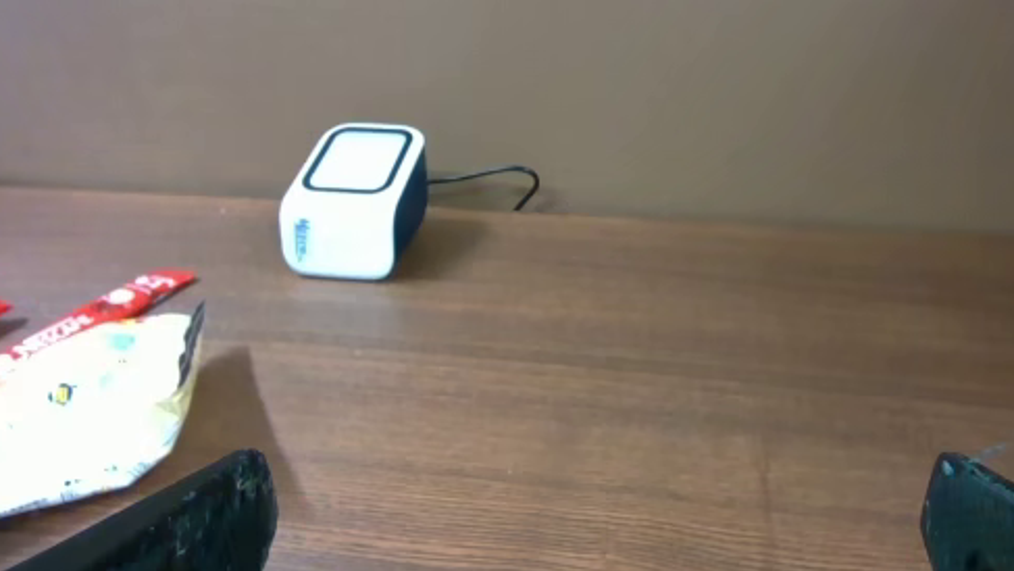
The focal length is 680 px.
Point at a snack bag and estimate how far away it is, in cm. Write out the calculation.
Position in the image: (61, 434)
Edges: (52, 344), (90, 494)
Size in the image = √((90 - 52)² + (494 - 344)²) = 155 px
Actual size ≈ 7.7 cm
Depth = focal length × actual size / size in the image = 680 × 7.7 / 155 = 33.8 cm
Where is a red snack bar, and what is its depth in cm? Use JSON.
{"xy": [132, 299], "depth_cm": 46.9}
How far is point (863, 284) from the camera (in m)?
0.530
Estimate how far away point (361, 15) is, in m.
0.583
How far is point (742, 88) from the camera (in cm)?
58.3
